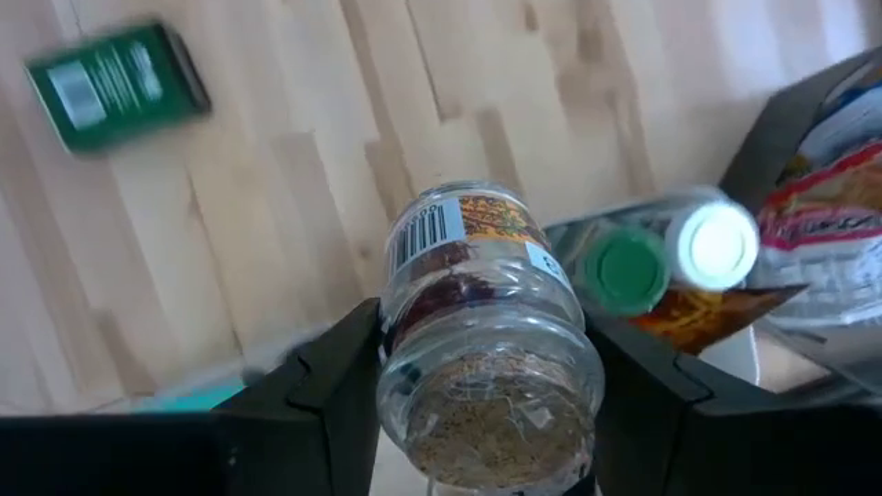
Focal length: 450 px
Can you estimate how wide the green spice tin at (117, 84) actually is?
Approximately 2.3 inches
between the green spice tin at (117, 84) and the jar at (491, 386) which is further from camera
The green spice tin
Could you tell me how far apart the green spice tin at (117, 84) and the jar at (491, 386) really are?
Approximately 12.0 inches
